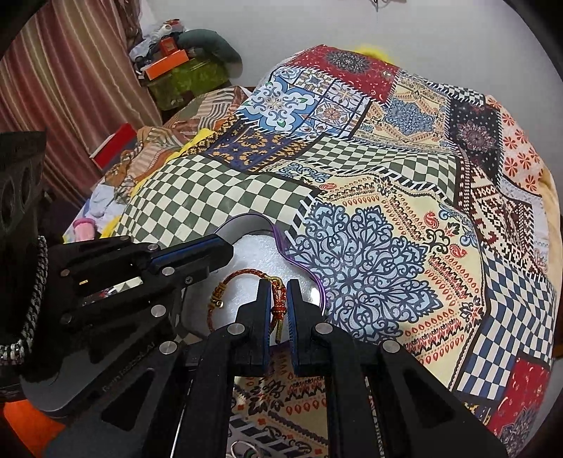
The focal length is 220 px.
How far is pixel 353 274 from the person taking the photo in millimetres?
153

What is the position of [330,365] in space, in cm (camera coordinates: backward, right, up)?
(-6.5, 2.0, -4.7)

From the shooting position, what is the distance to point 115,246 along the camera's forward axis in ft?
0.37

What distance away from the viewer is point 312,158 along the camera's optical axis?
0.26 meters

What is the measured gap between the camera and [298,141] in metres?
0.30

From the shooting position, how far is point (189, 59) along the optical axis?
0.97 m

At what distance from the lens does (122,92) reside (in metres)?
1.06

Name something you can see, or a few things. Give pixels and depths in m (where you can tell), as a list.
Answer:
- white foam box [253,254]: 0.160 m
- heart-shaped box [246,226]: 0.166 m
- bed cover [405,218]: 0.168 m
- red braided bracelet [246,278]

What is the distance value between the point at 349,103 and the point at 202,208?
333 millimetres

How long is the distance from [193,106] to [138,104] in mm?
800

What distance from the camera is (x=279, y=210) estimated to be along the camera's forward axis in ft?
0.61

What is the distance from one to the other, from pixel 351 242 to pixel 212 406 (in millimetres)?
146

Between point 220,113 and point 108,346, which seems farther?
point 220,113

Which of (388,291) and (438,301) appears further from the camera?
(388,291)

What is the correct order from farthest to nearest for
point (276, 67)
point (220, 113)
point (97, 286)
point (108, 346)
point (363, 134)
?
point (220, 113) > point (276, 67) > point (363, 134) > point (97, 286) > point (108, 346)

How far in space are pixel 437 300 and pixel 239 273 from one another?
143 millimetres

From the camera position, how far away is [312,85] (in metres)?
0.35

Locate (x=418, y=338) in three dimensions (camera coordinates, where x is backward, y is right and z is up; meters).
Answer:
(-0.101, 0.089, -0.064)
